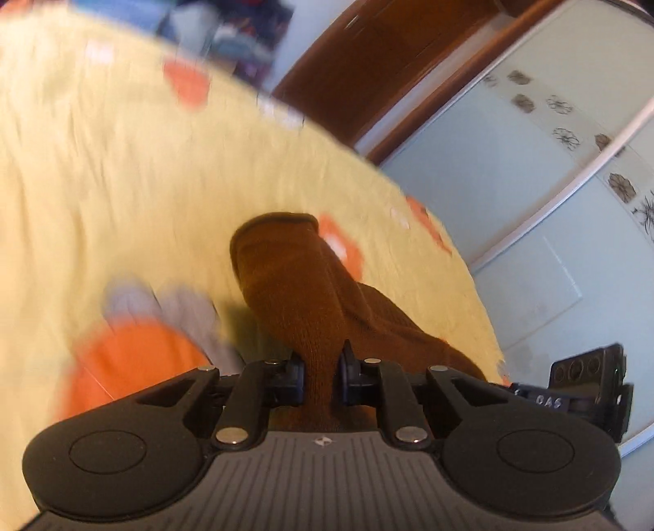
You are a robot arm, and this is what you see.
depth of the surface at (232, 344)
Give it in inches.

6.9

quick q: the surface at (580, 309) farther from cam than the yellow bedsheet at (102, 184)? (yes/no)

yes

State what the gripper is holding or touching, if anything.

The gripper is holding a brown piece of fabric that looks like a sock.

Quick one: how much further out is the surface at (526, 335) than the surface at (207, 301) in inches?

22.0

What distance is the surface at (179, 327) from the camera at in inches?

6.2

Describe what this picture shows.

A black robotic gripper is closed around a brown piece of fabric above a yellow patterned bed covering, with pale wardrobe-like panels and brown wood in the background.

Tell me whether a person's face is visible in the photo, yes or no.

No, none is visible.

